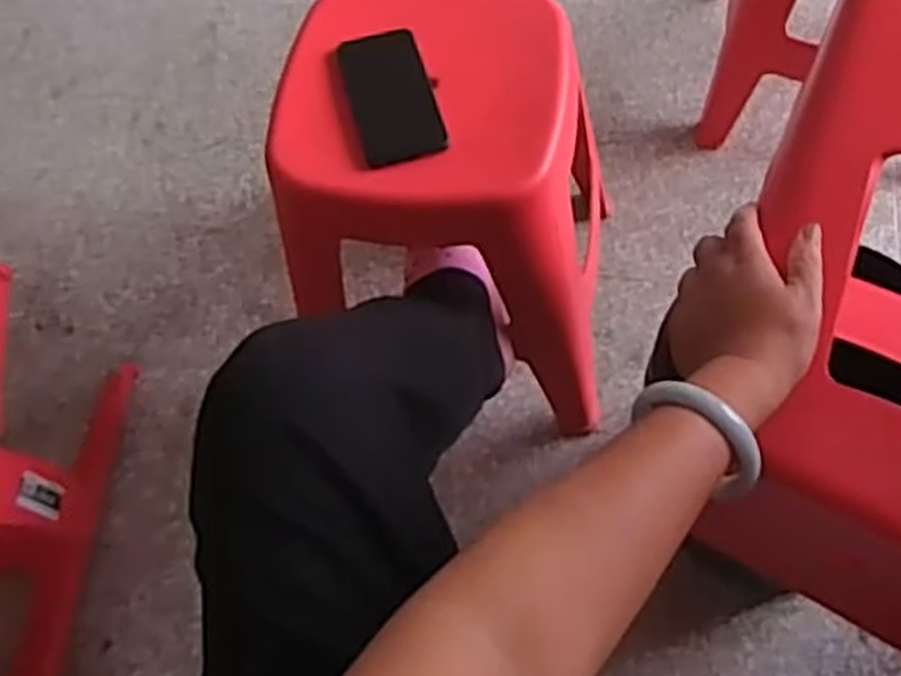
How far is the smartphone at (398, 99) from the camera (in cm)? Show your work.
Opposite edges: (373, 34), (410, 163)
Physical span across the line of sight ≈ 13.3 cm
Apparent span = √((410 − 373)² + (163 − 34)²) = 134 px
Focal length ≈ 940 px
Distance from the camera = focal length × physical span / apparent span = 940 × 13.3 / 134 = 93.3 cm
